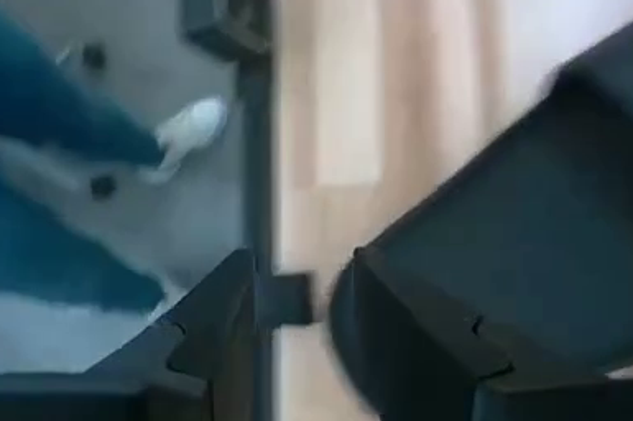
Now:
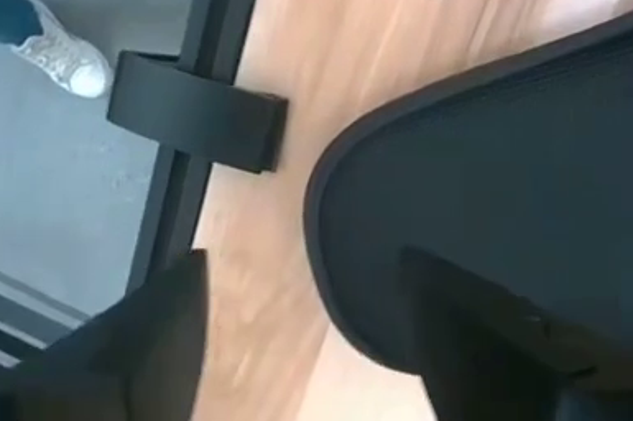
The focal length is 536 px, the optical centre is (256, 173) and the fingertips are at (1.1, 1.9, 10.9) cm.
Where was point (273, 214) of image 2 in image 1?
[322, 355]
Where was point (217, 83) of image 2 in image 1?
[264, 275]
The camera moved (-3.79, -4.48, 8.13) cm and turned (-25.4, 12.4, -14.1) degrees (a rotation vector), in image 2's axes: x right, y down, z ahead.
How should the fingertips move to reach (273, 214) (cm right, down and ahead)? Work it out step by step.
Match in image 1: (322, 355)
Lens distortion: small
Corrected for the turn = (322, 355) rotated by (25.4, -12.4, 14.1) degrees = (189, 108)
Shift in y = 108 − 214 = -106 px
Pixels from centre = 108 − 173 = -65 px
Depth = (focal length × move down − pixels from centre × move ahead) / shift = (536 × (-4.48) − (-65) × 8.13) / (-106) = (-2401.28 − (-528.45)) / (-106) = -1872.83 / (-106) = 17.7 cm
Right of the camera = (x − centre x) × depth / focal length = (273 − 256) × 17.7 / 536 = 0.6 cm
Down from the camera = (y − centre y) × depth / focal length = (214 − 173) × 17.7 / 536 = 1.4 cm
From the fingertips = (right, down, depth) − fingertips = (0.6, 1.4, 17.7) − (1.1, 1.9, 10.9) = (-0.5, -0.5, 6.8) cm
Between the fingers? no
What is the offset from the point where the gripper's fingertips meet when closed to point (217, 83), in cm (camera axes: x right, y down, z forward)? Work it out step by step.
Match in image 1: (264, 275)
Lens distortion: small
Corrected for the turn = (264, 275) rotated by (25.4, -12.4, 14.1) degrees = (149, 18)
Shift in x = 149 − 217 = -68 px
Pixels from centre = 149 − 256 = -107 px
Depth = (focal length × move right − pixels from centre × move ahead) / shift = (536 × (-3.79) − (-107) × 8.13) / (-68) = (-2031.44 − (-869.91)) / (-68) = -1161.53 / (-68) = 17.1 cm
Right of the camera = (x − centre x) × depth / focal length = (217 − 256) × 17.1 / 536 = -1.2 cm
Down from the camera = (y − centre y) × depth / focal length = (83 − 173) × 17.1 / 536 = -2.9 cm
From the fingertips = (right, down, depth) − fingertips = (-1.2, -2.9, 17.1) − (1.1, 1.9, 10.9) = (-2.3, -4.8, 6.2) cm
Between the fingers? no
